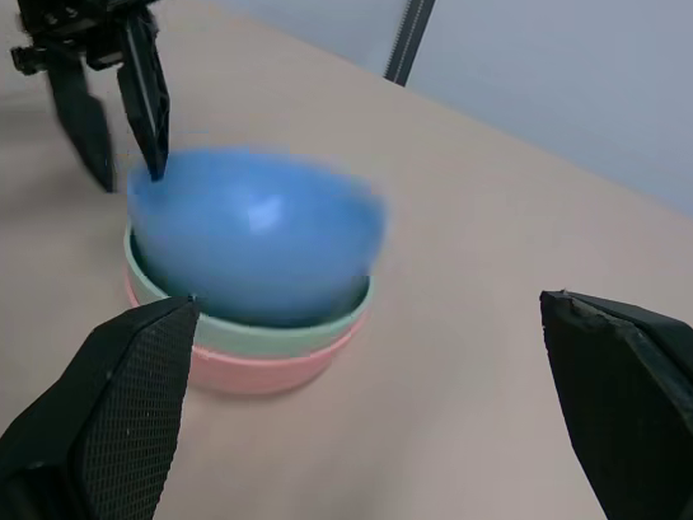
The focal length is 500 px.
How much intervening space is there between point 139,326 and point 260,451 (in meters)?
0.19

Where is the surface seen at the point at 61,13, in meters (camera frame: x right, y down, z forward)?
(-0.132, -0.114, 0.223)

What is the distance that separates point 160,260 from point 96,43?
4.42 inches

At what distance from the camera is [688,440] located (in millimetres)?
61

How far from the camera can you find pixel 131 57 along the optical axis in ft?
0.77

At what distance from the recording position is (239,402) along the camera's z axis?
26.1 cm

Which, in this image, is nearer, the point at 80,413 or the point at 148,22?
the point at 80,413

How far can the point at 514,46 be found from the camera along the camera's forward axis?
34.07 inches

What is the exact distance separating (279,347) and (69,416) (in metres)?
0.17

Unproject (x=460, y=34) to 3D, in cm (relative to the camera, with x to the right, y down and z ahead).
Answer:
(20.3, -40.0, 89.1)

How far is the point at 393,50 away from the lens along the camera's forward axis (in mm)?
934

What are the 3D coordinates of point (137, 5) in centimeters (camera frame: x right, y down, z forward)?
(-9.9, -12.1, 23.1)

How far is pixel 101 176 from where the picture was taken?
0.787 feet

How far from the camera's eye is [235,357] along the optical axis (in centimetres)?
22.8

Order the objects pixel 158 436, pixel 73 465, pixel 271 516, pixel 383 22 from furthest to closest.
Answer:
pixel 383 22
pixel 271 516
pixel 158 436
pixel 73 465

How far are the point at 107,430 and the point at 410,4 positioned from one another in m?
0.97

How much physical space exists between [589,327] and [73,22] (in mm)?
251

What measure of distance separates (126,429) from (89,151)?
0.21 metres

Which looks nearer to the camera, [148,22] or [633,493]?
[633,493]

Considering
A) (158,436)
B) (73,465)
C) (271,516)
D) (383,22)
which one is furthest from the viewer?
(383,22)

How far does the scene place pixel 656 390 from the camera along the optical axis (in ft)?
0.22

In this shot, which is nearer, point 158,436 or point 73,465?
point 73,465

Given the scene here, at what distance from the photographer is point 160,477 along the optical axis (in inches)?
3.17
